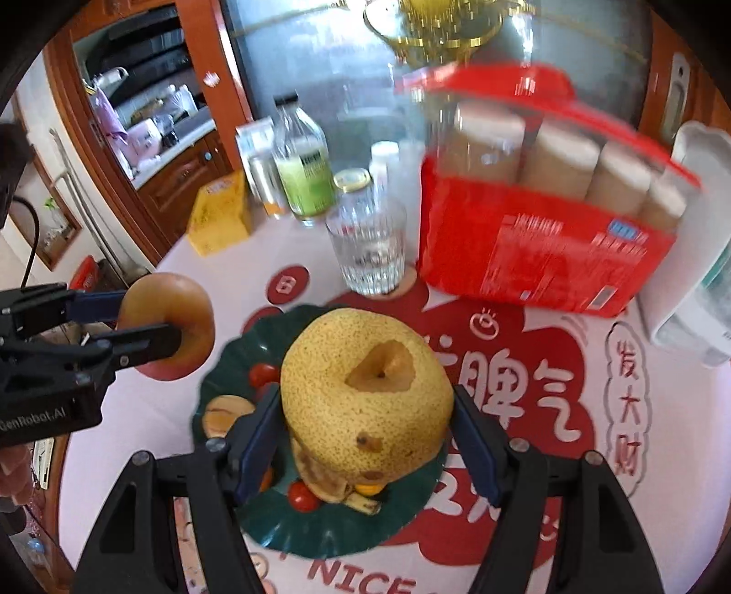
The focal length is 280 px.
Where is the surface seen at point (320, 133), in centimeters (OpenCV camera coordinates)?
(-5.9, -23.4, 30.3)

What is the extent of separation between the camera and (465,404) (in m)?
0.098

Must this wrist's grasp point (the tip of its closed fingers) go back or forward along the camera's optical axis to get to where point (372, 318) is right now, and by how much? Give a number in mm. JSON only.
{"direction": "back", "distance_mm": 19}

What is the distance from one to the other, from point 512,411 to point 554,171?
0.691 feet

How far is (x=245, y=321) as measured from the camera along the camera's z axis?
316mm

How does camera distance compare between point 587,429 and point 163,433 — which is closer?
point 587,429

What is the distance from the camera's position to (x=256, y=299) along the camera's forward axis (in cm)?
33.3

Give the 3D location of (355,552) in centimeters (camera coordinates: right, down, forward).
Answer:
(-0.9, 18.1, 15.6)

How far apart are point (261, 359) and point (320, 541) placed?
184 mm

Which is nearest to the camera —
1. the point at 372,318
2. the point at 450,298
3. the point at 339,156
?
the point at 372,318

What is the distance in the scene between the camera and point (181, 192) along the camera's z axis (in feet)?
3.295

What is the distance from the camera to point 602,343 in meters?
0.243

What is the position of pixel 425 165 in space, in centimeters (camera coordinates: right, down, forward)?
(4.7, -11.9, 19.6)

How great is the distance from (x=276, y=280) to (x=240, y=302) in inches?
2.18

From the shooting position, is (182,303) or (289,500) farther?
(289,500)

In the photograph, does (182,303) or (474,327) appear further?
(474,327)

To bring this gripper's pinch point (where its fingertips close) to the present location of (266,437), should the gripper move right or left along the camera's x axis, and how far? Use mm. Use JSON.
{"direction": "left", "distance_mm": 37}

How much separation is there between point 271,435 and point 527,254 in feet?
0.773

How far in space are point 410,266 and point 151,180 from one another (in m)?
1.199

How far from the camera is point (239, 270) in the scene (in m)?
0.366

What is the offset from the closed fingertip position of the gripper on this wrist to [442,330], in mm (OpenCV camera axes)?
(77, -20, 153)

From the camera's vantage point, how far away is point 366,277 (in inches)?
11.88

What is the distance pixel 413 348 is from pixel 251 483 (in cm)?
7.5

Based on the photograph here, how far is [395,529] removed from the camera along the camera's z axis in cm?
16.5

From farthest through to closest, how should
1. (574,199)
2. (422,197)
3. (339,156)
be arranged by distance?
(339,156) → (422,197) → (574,199)

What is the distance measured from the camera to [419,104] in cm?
16.6

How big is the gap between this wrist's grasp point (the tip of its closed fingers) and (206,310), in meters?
0.100
